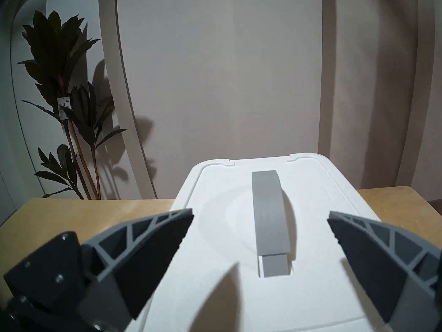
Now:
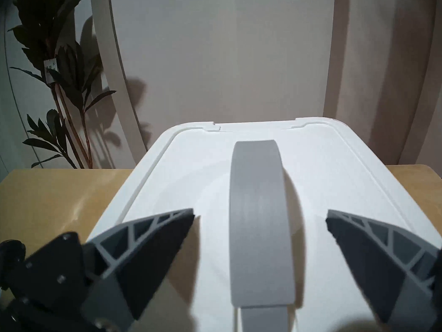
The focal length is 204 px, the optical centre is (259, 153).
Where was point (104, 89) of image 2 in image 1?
[114, 127]
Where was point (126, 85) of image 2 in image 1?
[135, 123]
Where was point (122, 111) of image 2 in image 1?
[131, 147]
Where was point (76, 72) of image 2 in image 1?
[89, 111]
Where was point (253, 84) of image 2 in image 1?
[252, 122]
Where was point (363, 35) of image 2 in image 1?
[350, 73]
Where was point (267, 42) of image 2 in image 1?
[264, 85]
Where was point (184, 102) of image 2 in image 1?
[189, 139]
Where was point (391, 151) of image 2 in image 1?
[385, 179]
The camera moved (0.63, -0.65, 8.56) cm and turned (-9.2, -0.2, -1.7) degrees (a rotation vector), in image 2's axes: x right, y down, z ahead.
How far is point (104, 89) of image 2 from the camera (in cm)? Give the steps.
Match in image 1: (114, 127)
Lens distortion: too large to triangulate
Depth ≈ 113.8 cm
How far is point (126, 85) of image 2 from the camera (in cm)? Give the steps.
Match in image 1: (135, 123)
Lens distortion: too large to triangulate
Depth ≈ 131.1 cm
